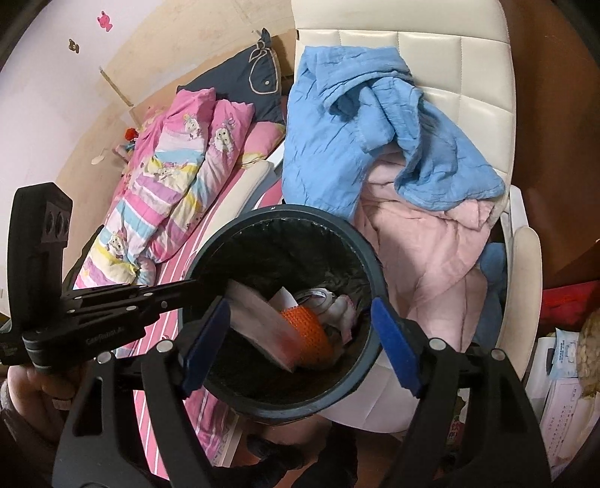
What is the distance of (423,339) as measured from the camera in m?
0.08

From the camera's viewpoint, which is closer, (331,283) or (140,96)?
(331,283)

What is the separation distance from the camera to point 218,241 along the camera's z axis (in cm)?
32.3

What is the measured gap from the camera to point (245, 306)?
1.139ft

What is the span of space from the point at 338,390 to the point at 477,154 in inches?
15.60

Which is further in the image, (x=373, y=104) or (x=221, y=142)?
(x=221, y=142)

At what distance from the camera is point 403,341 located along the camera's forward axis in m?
0.08

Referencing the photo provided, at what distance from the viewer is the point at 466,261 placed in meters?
0.32

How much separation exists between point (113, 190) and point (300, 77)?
2127mm

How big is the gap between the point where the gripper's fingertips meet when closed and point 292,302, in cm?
33.8

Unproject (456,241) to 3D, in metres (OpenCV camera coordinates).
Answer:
(0.268, 0.000, 0.334)

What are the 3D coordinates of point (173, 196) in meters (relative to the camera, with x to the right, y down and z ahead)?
(-0.451, -0.157, 0.719)

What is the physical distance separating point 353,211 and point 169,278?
2.371 feet

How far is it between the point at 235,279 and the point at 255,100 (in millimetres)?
688

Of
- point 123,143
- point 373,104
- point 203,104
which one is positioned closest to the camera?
point 373,104

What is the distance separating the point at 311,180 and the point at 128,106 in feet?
6.25

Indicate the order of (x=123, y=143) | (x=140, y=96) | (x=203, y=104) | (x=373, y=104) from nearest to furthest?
(x=373, y=104), (x=203, y=104), (x=140, y=96), (x=123, y=143)

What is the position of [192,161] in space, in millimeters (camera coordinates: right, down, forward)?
(-394, -290, 747)

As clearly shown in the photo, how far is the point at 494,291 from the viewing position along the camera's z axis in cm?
32.5

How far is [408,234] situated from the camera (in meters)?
0.39

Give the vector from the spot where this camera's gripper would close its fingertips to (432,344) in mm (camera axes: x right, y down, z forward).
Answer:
(53, 6, -52)

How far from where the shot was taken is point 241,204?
1.520 feet

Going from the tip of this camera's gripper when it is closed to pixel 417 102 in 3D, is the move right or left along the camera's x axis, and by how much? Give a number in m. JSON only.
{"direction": "right", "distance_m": 0.135}

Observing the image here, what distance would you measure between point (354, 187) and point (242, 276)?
0.767ft

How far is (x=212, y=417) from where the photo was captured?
0.56 m

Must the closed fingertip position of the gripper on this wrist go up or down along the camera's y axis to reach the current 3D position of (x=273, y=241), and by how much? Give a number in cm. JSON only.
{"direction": "up", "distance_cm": 3.5}

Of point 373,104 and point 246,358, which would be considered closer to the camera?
point 373,104
